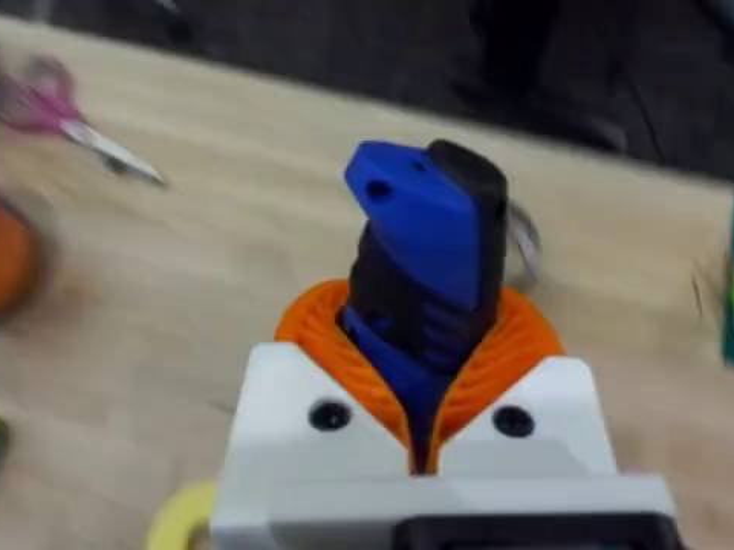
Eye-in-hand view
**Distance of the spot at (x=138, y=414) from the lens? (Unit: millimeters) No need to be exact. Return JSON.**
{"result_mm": 483}

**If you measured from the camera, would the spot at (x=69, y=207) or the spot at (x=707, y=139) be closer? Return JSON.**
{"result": "spot at (x=69, y=207)"}

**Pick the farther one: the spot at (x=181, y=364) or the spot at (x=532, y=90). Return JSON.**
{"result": "spot at (x=532, y=90)"}

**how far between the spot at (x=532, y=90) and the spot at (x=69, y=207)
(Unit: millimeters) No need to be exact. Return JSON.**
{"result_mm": 1274}

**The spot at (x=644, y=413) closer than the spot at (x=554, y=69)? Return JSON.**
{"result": true}

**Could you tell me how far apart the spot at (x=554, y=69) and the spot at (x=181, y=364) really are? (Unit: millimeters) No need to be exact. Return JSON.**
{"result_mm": 1406}

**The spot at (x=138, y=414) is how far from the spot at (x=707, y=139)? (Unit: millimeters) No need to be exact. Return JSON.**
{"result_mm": 1542}

